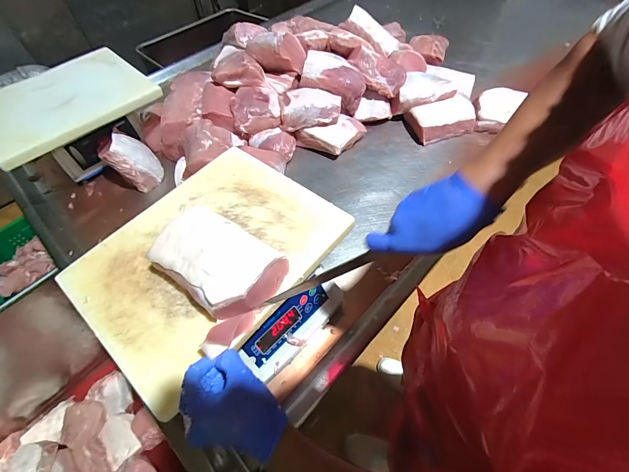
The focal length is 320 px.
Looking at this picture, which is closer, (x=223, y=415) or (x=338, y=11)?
(x=223, y=415)

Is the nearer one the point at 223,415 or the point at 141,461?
the point at 223,415

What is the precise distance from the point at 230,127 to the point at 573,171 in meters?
0.764

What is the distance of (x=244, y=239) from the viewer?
458 millimetres

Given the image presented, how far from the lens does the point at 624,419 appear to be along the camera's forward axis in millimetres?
126

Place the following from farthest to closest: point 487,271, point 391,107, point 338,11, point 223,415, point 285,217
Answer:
point 338,11
point 391,107
point 285,217
point 223,415
point 487,271

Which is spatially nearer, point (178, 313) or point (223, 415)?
point (223, 415)

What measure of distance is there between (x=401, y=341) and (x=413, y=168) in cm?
88.0

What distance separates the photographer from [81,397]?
1155 mm

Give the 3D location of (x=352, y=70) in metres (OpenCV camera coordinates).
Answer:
(0.103, -0.451, 0.867)

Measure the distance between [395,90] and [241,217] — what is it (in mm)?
631

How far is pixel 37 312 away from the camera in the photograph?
3.808ft

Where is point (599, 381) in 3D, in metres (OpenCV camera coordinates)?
(0.123, 0.063, 0.137)

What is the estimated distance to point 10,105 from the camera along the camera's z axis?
2.500 ft

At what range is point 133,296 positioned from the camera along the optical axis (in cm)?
46.8

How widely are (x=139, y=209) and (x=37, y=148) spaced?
9.05 inches

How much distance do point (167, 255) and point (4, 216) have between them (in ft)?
7.595

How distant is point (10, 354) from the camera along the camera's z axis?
108.5 centimetres

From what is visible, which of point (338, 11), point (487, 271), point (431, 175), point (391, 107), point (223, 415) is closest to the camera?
point (487, 271)

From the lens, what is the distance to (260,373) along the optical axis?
508 millimetres

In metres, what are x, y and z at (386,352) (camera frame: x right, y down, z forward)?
(0.316, 0.515, 1.394)

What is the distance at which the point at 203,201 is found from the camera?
1.845 feet

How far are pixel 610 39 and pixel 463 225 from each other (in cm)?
21.4
